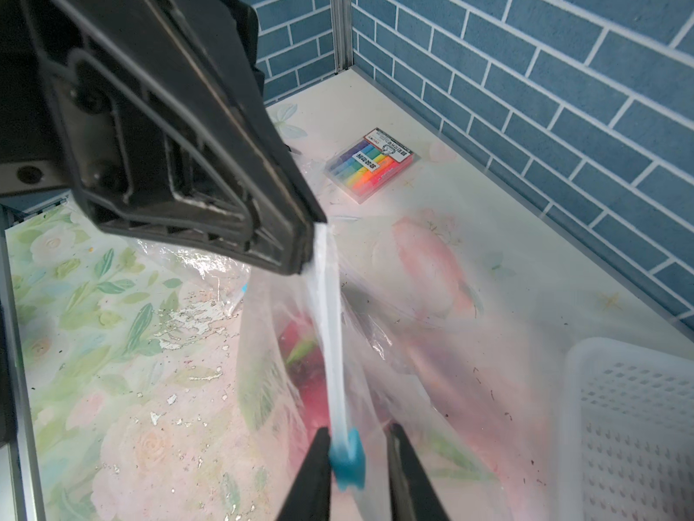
is the point at <634, 501> behind the point at <599, 86> depth-wise
Answer in JSON.
Answer:
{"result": false}
Where along the depth axis is the point at <49, 478>, counting from the camera? Measure in cm. Answer in JSON.
Answer:
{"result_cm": 32.1}
Please determine whether the point at <21, 255> is closer to the camera than the point at <390, 44>. Answer in JSON.
Answer:
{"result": true}
How far is the point at <49, 478> located from the point at <21, 255>? Measure in cm. Answer in JSON.
Answer:
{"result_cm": 33.0}
